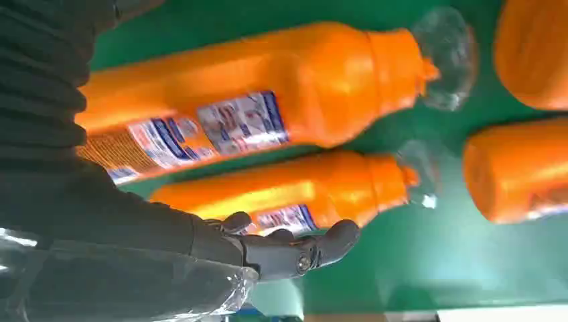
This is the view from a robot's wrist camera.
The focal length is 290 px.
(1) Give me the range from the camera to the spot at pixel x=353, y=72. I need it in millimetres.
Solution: 167 mm
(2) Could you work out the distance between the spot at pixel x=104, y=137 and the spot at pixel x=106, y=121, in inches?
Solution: 0.5 in
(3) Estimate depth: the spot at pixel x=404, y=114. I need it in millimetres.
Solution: 245 mm
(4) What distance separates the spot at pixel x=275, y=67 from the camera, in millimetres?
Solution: 169 mm
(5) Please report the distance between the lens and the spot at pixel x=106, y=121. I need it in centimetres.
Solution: 19.0 cm
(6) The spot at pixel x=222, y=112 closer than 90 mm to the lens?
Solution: no
